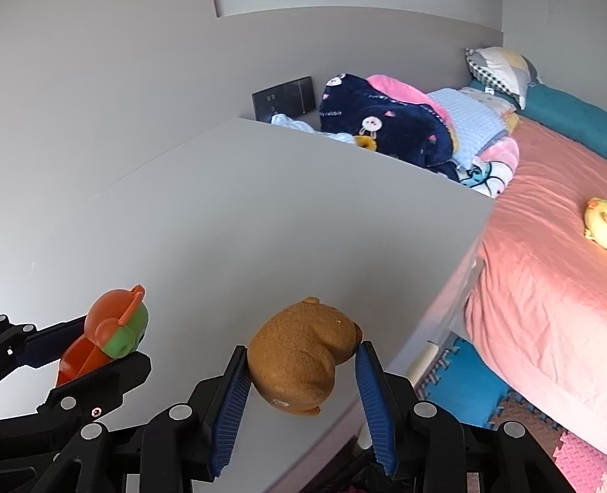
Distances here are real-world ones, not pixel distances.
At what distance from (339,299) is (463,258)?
0.12 meters

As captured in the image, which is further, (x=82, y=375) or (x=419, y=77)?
(x=419, y=77)

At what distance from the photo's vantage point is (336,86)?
618mm

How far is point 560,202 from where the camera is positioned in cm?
72.7

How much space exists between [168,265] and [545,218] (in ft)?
3.00

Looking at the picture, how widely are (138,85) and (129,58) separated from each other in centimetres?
5.2

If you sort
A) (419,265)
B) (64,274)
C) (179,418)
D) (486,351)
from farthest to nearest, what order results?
(486,351), (64,274), (419,265), (179,418)

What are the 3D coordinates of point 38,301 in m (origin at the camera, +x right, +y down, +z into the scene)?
(-0.322, 0.057, 0.266)

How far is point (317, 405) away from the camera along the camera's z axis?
96 mm

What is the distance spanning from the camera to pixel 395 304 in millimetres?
224

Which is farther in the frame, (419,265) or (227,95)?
(227,95)

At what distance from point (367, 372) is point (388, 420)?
0.03 m

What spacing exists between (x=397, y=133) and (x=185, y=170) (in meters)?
0.38

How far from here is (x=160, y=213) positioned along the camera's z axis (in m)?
0.35

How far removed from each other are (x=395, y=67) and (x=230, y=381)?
1077 mm

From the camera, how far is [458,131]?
2.379ft

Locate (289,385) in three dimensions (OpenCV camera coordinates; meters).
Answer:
(-0.005, 0.045, 0.093)

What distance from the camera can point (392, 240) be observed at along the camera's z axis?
0.27 metres

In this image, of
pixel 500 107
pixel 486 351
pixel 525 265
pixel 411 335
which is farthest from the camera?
pixel 500 107

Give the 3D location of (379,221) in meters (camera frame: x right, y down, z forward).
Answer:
(0.074, -0.025, 0.295)

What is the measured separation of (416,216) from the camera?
0.970 feet

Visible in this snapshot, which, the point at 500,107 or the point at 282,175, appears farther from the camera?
the point at 500,107

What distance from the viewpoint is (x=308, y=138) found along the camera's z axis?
0.45 metres
